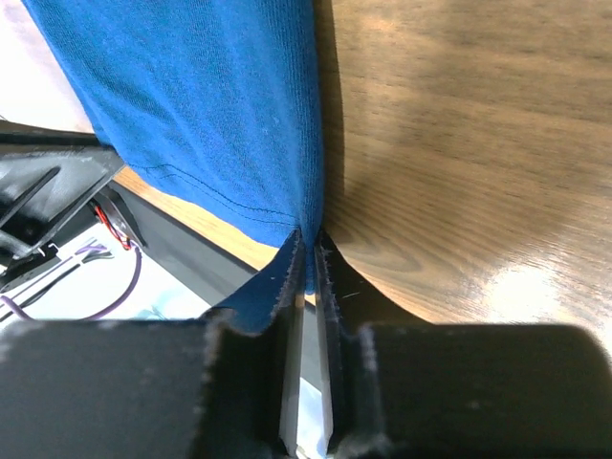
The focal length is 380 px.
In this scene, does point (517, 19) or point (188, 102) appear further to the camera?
point (188, 102)

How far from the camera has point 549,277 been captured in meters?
0.092

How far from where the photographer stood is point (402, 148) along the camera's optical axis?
98 millimetres

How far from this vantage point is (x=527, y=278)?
9.7 cm

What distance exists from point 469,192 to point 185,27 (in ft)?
0.356

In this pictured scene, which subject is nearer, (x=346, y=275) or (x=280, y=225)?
(x=346, y=275)

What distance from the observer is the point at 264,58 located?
0.365ft

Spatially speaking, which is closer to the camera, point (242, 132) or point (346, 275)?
point (346, 275)

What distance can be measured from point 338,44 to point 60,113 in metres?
0.315

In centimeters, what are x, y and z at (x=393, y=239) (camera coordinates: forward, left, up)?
(12.4, -2.8, -0.3)

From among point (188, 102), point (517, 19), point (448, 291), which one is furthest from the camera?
point (188, 102)

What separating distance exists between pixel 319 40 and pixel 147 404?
9.2cm

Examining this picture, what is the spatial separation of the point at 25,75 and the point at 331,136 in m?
0.339

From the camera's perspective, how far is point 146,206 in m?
0.297

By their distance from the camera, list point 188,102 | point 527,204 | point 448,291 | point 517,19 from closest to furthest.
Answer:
point 517,19
point 527,204
point 448,291
point 188,102

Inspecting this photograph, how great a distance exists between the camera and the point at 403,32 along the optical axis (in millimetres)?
77

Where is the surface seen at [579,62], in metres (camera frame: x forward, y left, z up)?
(0.061, -0.046, 0.028)

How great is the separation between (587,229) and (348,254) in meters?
0.084

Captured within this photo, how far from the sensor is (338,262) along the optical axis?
11.3 cm

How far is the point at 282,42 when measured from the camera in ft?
0.335

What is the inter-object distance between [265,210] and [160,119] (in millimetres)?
74

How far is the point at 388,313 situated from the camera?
0.078 meters

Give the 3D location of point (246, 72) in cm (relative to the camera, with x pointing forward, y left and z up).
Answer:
(12.2, 2.1, 5.3)
